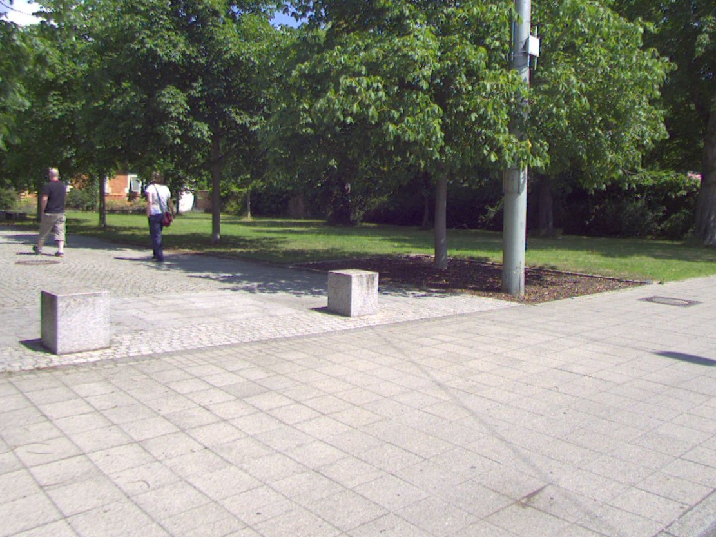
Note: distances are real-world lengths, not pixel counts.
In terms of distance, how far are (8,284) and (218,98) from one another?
31.1ft

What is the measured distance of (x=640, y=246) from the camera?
19.9 m

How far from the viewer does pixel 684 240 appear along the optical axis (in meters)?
23.4

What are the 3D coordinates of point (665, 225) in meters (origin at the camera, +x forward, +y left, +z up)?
(26.15, -12.36, 1.70)

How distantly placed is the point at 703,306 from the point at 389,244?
9.92 m

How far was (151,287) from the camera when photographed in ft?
30.7

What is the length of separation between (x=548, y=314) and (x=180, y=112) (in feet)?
38.6

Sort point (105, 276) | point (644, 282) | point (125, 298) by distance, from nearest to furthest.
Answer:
1. point (125, 298)
2. point (105, 276)
3. point (644, 282)

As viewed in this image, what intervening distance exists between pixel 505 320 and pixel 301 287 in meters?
3.50

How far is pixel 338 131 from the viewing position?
36.1 ft

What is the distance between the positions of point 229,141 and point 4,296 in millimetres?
10295

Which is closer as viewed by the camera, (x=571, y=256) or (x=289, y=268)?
(x=289, y=268)

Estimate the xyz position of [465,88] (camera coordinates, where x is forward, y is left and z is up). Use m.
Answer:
(9.61, -1.63, 2.63)

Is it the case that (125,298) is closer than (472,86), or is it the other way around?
(125,298)

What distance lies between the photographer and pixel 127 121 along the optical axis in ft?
49.7

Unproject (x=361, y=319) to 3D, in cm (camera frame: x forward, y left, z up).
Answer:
(764, -4, -58)

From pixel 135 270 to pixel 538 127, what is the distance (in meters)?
7.55

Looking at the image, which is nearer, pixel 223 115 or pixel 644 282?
pixel 644 282

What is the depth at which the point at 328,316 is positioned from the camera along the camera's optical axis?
302 inches

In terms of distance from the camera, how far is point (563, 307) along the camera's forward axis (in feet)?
29.5

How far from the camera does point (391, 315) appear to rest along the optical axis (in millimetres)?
7939

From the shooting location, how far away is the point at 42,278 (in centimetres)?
999

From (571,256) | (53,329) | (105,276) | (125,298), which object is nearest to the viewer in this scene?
(53,329)
